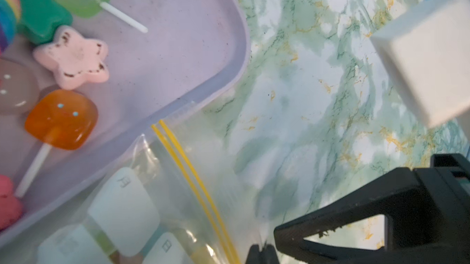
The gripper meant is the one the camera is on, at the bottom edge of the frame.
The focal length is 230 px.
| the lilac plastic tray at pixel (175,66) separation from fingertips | 99 millimeters |
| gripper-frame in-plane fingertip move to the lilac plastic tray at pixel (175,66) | left: 45 millimeters and up: 57 millimeters |
